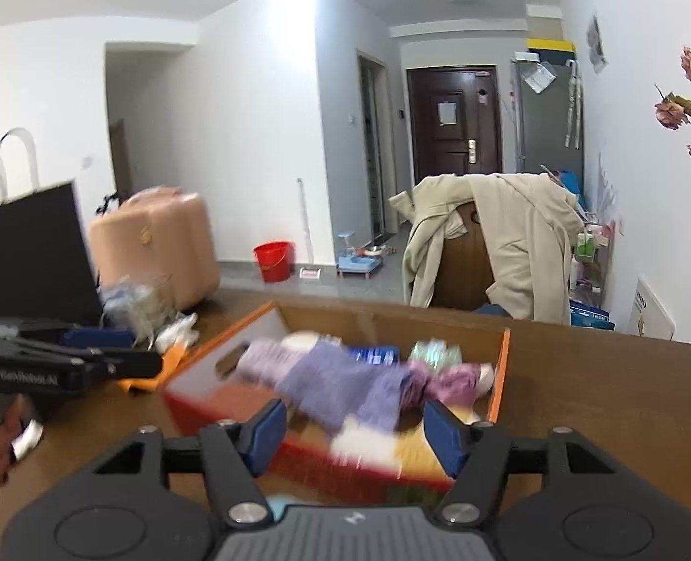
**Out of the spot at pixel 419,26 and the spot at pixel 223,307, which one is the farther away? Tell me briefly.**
Farther: the spot at pixel 419,26

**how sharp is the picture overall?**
it's a bit soft and smeary, with the stuff in the box looking blurry.

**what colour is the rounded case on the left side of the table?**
light pink or peach

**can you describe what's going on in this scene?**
a gripper is held over a brown table with an open box full of cloths and other small items. behind it there's a chair with clothing draped over it, and a hallway leading to a door. a case and a black bag sit off to the left, near part of another device.

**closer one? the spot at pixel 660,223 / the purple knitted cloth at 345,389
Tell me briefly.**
The nearer one is the purple knitted cloth at 345,389.

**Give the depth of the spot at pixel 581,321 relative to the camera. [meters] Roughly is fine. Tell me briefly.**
Approximately 1.5 metres.

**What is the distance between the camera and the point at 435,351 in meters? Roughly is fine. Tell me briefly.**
0.4 metres or so.

